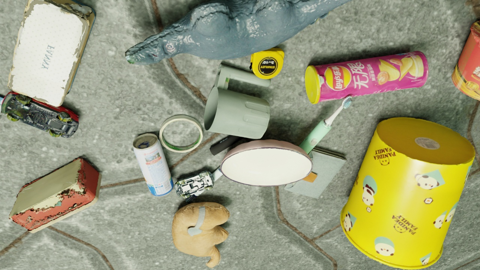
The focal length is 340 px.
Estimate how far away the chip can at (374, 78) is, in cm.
64.1
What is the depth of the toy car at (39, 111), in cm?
60.1
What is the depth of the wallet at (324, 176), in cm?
80.5
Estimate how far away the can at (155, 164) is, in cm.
70.5
